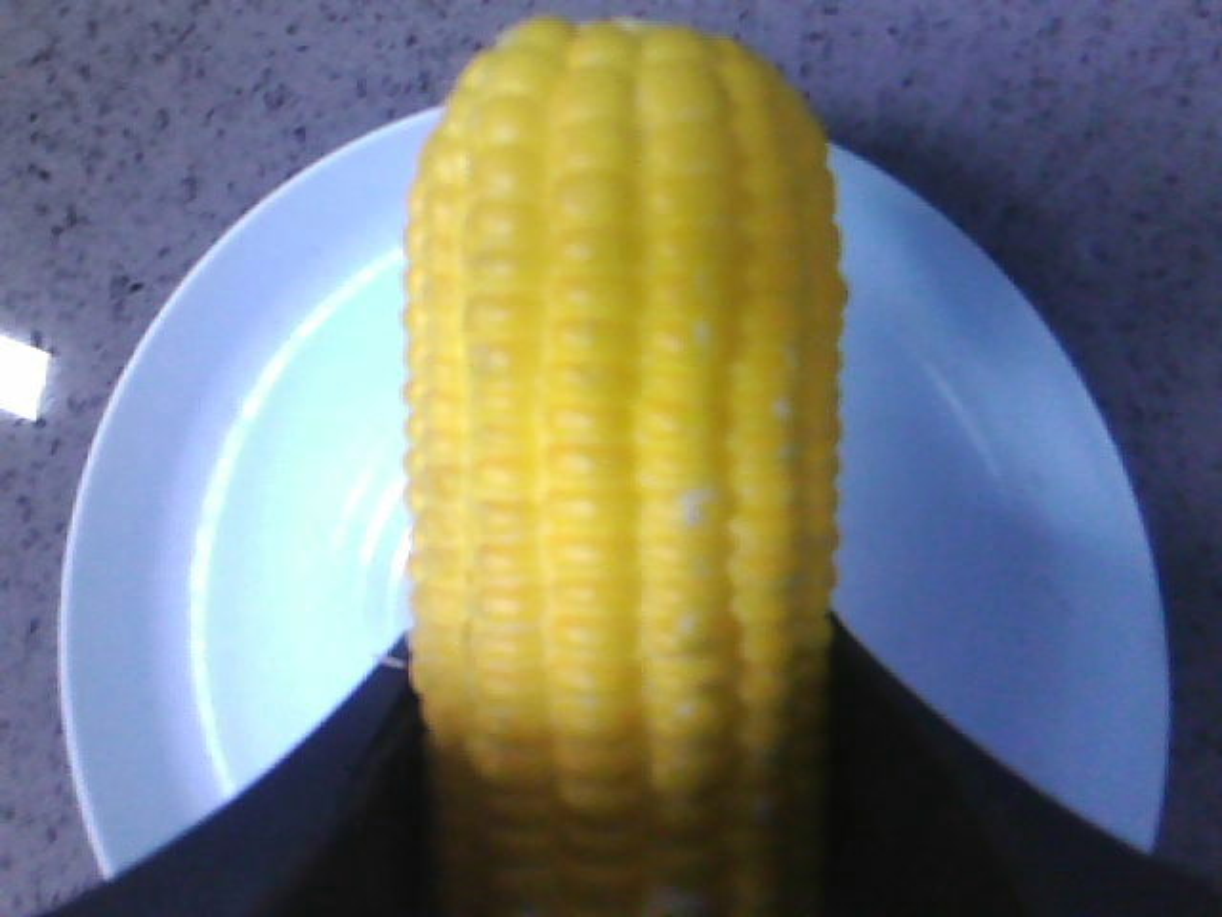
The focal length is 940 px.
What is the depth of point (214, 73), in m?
0.193
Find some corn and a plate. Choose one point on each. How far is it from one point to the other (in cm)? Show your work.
Corn: at (623, 478), depth ~ 8.2 cm
Plate: at (210, 574), depth ~ 18.6 cm
Difference across the image ~ 8.2 cm
Depth difference = 18.6 - 8.2 = 10.4 cm
Total distance = sqrt(difference across the image**2 + depth difference**2) = sqrt(8.2**2 + 10.4**2) = 13.2 cm
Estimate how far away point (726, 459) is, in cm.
8.4
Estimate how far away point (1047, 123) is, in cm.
16.2
